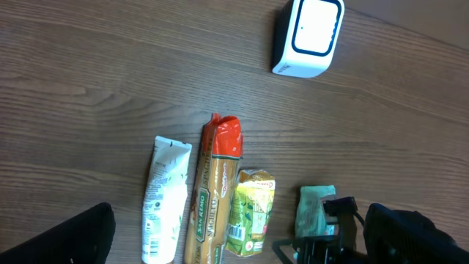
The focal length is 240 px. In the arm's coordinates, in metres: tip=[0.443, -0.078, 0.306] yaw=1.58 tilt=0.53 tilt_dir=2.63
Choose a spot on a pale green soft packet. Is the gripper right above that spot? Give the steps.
Pale green soft packet: pixel (311, 226)
Going straight down, the gripper lands at: (184, 155)
Offset right in the image ≈ 0.224 m
Offset up in the image ≈ -0.133 m
Image right, in the arm's axes = (cos(yaw), sin(yaw)) = (cos(1.58), sin(1.58)) = (-0.009, 1.000)
Image up, in the arm's axes = (-sin(yaw), cos(yaw)) = (-1.000, -0.009)
Move = offset right × image right + offset up × image up = 0.224 × (-0.009, 1.000) + (-0.133) × (-1.000, -0.009) = (0.131, 0.225) m
New position = tip + move = (0.443, -0.078) + (0.131, 0.225) = (0.574, 0.147) m
Length of the move = √(0.131² + 0.225²) = 0.260 m
Lined up (within 0.02 m)? 0.260 ≥ 0.02, so no
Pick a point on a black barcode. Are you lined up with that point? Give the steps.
Black barcode: pixel (237, 230)
Going straight down, the gripper lands at: (184, 155)
Offset right in the image ≈ 0.082 m
Offset up in the image ≈ -0.120 m
Image right, in the arm's axes = (cos(yaw), sin(yaw)) = (cos(1.58), sin(1.58)) = (-0.009, 1.000)
Image up, in the arm's axes = (-sin(yaw), cos(yaw)) = (-1.000, -0.009)
Move = offset right × image right + offset up × image up = 0.082 × (-0.009, 1.000) + (-0.120) × (-1.000, -0.009) = (0.119, 0.083) m
New position = tip + move = (0.443, -0.078) + (0.119, 0.083) = (0.562, 0.005) m
Length of the move = √(0.119² + 0.083²) = 0.145 m
Lined up (within 0.02 m)? 0.145 ≥ 0.02, so no
